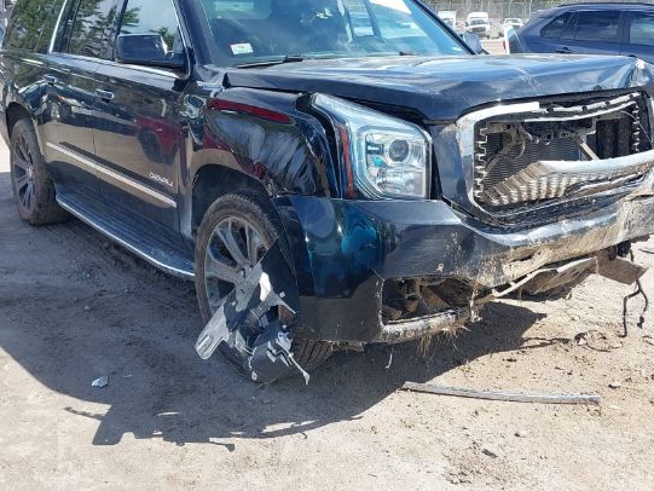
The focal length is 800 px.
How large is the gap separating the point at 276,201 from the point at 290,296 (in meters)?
0.39

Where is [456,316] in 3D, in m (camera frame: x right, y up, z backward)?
(0.52, -0.28, -3.28)

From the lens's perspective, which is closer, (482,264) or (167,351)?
(482,264)

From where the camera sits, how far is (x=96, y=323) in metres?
4.64

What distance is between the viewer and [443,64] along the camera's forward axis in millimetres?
3759

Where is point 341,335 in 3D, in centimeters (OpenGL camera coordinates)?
(6, -35, -313)

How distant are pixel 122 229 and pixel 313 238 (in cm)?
221

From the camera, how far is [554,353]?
4.14m

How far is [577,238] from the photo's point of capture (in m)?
3.41

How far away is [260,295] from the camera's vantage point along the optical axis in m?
3.25

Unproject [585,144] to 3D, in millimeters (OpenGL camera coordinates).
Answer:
(1203, 470, -3723)

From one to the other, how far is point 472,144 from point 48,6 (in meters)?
4.14

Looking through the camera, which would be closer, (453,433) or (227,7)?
(453,433)

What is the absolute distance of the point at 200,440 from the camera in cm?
340

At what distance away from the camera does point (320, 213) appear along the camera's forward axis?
9.98 feet

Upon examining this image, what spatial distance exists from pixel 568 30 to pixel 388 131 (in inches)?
355

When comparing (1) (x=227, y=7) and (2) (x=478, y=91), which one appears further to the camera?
(1) (x=227, y=7)

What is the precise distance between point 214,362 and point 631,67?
250 centimetres

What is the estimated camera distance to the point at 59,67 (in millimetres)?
5500

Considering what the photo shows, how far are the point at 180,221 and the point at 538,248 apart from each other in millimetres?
1871

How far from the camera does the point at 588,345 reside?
4.23 metres
